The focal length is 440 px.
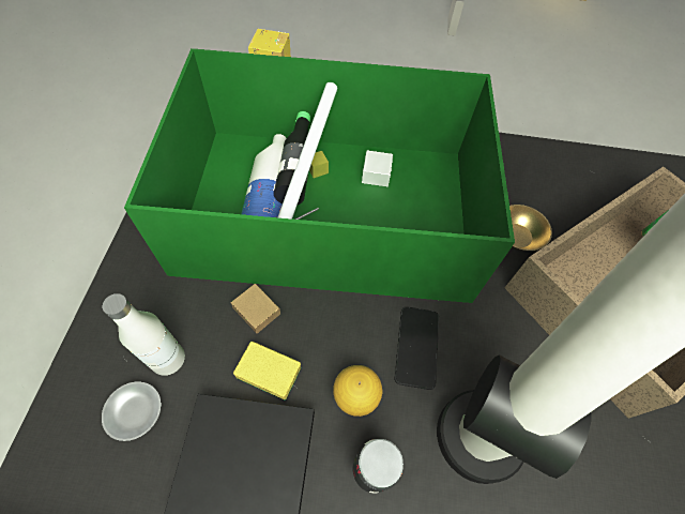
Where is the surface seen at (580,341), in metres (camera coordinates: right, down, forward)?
(0.222, 0.079, 0.407)

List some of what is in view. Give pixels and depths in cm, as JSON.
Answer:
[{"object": "bottle", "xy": [145, 335], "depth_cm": 63.1}, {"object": "hammer", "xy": [307, 152], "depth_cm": 81.6}, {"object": "sponge", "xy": [268, 371], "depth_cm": 73.7}, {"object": "jar", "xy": [378, 466], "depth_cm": 59.8}]

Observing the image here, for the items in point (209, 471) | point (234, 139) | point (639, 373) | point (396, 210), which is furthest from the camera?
point (234, 139)

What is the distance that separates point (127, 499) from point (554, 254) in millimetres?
848

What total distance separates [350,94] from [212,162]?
0.35m

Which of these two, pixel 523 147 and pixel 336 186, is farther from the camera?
pixel 523 147

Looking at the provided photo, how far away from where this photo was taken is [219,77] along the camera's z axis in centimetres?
91.8

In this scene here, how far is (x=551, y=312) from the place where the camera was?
2.586 feet

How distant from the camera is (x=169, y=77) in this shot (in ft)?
8.24

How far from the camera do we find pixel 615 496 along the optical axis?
690mm

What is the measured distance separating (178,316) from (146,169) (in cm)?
27.3

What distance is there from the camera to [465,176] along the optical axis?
0.97 m

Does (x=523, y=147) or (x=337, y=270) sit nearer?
(x=337, y=270)

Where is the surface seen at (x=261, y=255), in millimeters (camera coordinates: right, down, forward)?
(-141, -3, 758)

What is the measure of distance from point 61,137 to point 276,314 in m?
2.08

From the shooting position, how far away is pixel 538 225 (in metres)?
0.93

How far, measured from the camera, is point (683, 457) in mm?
723

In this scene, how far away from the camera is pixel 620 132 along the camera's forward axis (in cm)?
243.0
